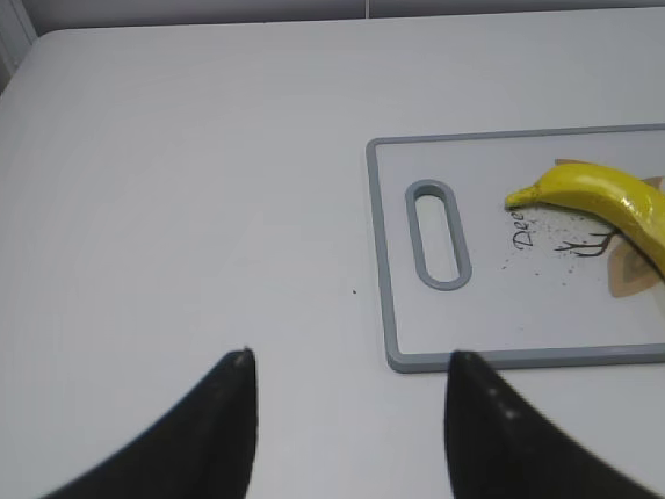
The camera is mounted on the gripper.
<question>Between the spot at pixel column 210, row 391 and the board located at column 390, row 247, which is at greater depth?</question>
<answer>The board located at column 390, row 247.</answer>
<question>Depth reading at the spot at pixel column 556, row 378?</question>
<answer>359 mm.</answer>
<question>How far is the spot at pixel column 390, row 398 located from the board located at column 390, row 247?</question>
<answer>119 mm.</answer>
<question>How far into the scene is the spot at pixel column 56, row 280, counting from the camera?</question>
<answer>437 mm.</answer>
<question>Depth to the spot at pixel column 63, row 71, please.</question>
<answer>619 mm.</answer>
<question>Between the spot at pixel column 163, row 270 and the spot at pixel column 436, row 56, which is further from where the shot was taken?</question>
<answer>The spot at pixel column 436, row 56.</answer>
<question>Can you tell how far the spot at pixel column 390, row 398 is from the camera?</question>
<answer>359 mm.</answer>
